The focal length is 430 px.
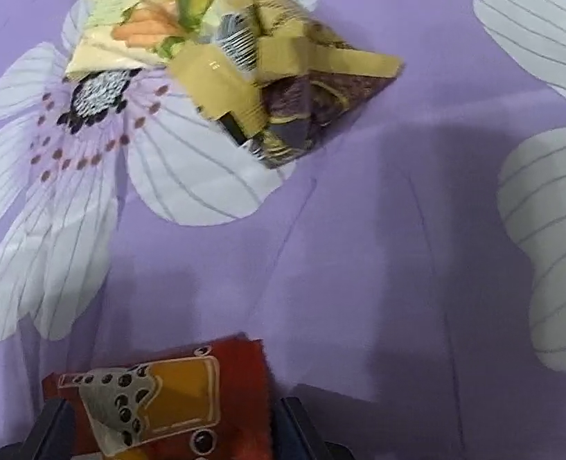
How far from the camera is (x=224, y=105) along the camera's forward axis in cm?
11.4

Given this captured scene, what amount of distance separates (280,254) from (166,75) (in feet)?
0.362

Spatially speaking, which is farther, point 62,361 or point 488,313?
point 62,361

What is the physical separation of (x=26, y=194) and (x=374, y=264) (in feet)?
0.558

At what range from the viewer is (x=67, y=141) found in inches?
7.68

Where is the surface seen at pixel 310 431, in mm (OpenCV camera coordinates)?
(8, 48, 97)

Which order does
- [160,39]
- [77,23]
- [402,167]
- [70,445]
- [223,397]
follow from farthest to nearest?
[77,23] → [160,39] → [402,167] → [223,397] → [70,445]

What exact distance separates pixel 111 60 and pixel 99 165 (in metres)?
0.057

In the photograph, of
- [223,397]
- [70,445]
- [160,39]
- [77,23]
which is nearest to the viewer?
[70,445]

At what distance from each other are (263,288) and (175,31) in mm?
118

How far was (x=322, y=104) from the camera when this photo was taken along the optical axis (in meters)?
0.139

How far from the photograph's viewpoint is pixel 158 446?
108 millimetres

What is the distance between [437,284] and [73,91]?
20.3cm

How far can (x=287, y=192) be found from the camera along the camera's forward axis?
14.7 cm

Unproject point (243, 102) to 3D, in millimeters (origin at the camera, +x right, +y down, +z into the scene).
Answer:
(-9, -35, 114)

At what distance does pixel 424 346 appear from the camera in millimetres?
115

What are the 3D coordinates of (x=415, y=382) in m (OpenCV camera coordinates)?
(0.039, 0.040, 0.112)

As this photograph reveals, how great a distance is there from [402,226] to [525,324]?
0.049 m

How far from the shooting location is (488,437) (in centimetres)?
10.0

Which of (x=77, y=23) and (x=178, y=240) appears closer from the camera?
(x=178, y=240)

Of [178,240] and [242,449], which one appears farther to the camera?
[178,240]

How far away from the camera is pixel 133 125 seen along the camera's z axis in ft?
0.606

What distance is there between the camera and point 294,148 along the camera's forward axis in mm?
144
